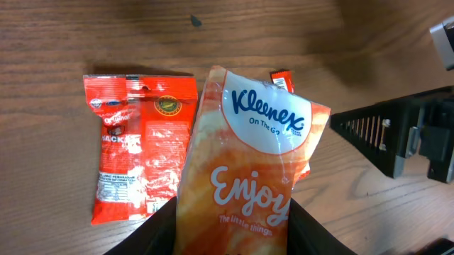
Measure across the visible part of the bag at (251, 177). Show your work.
True span ≈ 3.8 cm
Endpoints: (187, 157), (291, 190)
Span in the image = √((291 - 187)² + (190 - 157)²) = 109 px
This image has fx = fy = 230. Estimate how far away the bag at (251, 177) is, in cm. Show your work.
Distance = focal length · true span / span in the image = 230 · 3.8 / 109 = 8.0 cm
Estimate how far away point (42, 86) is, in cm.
23.5
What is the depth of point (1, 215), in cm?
23.3
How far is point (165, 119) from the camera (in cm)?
24.6
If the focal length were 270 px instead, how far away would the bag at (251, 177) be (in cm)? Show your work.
Distance = focal length · true span / span in the image = 270 · 3.8 / 109 = 9.4 cm
